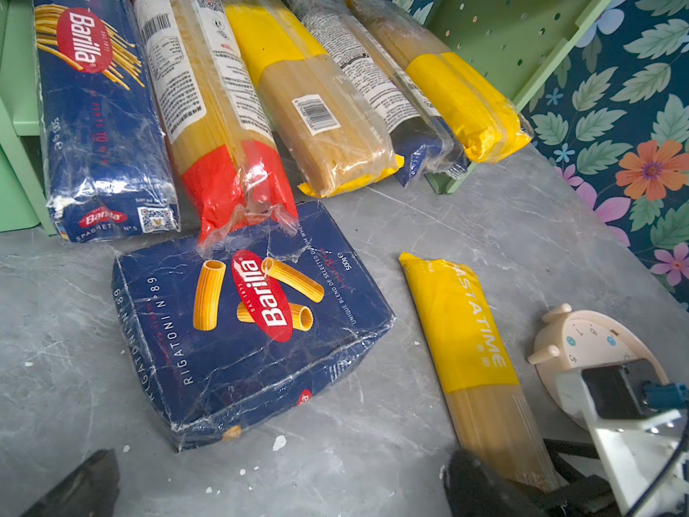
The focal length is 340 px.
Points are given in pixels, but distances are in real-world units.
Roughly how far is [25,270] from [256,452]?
26.1 cm

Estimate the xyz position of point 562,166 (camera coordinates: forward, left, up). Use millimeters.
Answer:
(749, -410, 163)

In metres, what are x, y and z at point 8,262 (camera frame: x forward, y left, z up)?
(0.263, 0.309, -0.002)

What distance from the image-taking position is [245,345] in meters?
0.242

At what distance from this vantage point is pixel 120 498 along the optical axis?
21.0 cm

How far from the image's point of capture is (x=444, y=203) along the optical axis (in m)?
0.530

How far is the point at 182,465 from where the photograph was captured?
0.236 metres

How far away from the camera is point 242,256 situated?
285mm

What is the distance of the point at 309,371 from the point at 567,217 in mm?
544

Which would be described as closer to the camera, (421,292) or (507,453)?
(507,453)

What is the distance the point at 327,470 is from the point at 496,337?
0.218m

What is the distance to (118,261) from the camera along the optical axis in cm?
23.5

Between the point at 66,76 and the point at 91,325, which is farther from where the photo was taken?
the point at 91,325

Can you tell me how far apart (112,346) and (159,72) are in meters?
0.212

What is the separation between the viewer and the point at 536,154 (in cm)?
70.3

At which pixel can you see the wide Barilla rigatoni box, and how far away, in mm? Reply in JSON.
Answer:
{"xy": [250, 327], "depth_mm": 251}

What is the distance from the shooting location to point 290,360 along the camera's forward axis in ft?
0.818

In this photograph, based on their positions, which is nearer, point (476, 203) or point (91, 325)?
point (91, 325)
